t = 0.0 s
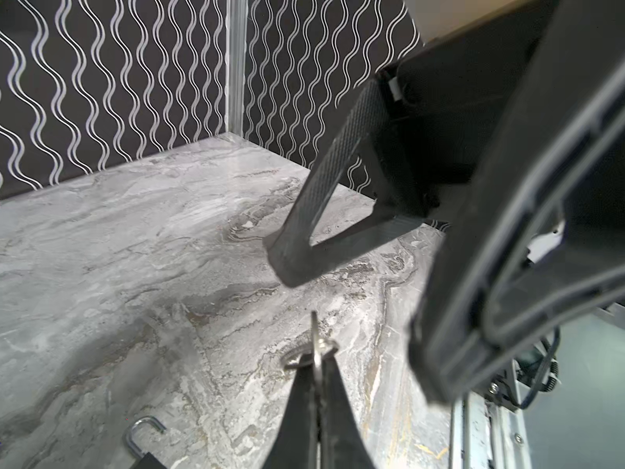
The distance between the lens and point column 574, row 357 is 422 millimetres.
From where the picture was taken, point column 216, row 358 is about 322 millimetres away.
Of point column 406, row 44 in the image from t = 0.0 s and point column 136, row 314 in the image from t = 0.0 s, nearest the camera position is point column 136, row 314 in the image from t = 0.0 s.
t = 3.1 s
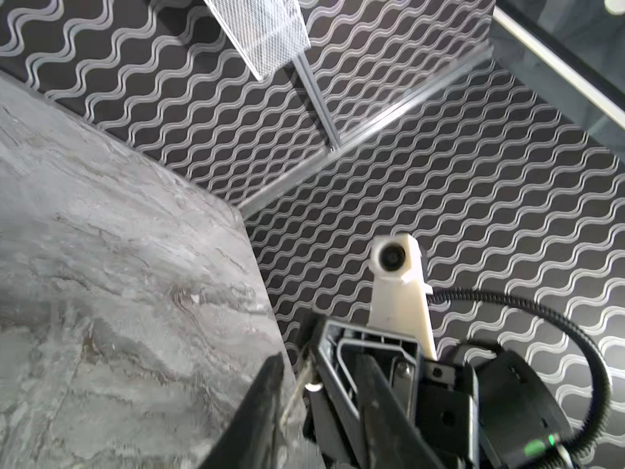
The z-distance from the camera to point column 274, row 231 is 903 millimetres.
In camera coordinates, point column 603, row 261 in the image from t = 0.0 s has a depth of 61 millimetres.
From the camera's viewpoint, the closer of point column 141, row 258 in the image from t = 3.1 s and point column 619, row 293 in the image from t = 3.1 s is point column 141, row 258 in the image from t = 3.1 s.
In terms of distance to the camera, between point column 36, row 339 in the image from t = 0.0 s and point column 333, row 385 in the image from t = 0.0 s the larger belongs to point column 36, row 339 in the image from t = 0.0 s.
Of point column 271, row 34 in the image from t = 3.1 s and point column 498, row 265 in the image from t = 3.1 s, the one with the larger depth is point column 498, row 265 in the image from t = 3.1 s.
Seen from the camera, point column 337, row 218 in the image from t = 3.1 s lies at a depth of 817 millimetres.
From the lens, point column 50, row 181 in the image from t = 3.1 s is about 366 millimetres away.
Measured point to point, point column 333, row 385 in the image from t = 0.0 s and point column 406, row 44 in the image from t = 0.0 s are 627 millimetres apart.
